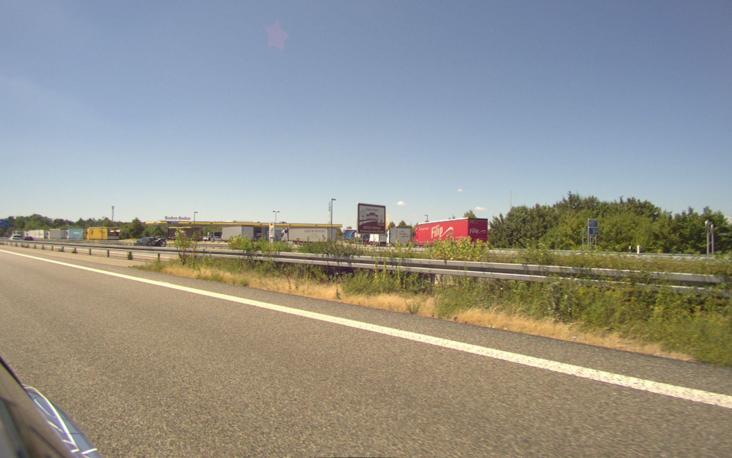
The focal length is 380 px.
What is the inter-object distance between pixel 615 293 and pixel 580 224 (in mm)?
40495

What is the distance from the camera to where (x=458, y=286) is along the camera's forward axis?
8154 mm

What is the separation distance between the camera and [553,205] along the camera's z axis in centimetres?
5171

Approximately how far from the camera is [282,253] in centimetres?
1195

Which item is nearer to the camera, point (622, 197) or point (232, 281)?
point (232, 281)

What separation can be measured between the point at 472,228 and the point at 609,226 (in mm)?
13522

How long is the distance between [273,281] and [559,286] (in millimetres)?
7876

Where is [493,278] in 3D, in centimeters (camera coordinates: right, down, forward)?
(275, 102, 788)

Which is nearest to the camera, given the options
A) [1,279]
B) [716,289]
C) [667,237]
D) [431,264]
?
[716,289]

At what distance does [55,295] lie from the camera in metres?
9.15

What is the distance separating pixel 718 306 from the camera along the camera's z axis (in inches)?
208

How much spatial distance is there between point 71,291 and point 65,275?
5023 mm

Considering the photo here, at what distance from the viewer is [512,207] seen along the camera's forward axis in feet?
167

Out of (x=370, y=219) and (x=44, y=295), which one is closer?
(x=44, y=295)

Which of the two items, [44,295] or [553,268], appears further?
[44,295]

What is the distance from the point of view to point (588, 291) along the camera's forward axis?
5.86m

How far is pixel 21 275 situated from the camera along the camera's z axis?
46.1 ft

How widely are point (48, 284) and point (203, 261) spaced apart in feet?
16.8

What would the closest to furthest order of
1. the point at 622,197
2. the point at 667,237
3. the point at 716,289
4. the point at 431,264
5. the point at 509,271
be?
the point at 716,289 < the point at 509,271 < the point at 431,264 < the point at 667,237 < the point at 622,197

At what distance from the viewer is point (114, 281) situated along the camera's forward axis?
38.7 ft

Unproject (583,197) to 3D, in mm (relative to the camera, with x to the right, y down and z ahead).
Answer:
(28502, -3794, 48657)

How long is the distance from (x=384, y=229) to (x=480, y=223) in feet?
40.4

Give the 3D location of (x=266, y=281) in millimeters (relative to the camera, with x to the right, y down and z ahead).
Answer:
(-2815, 1552, 11370)
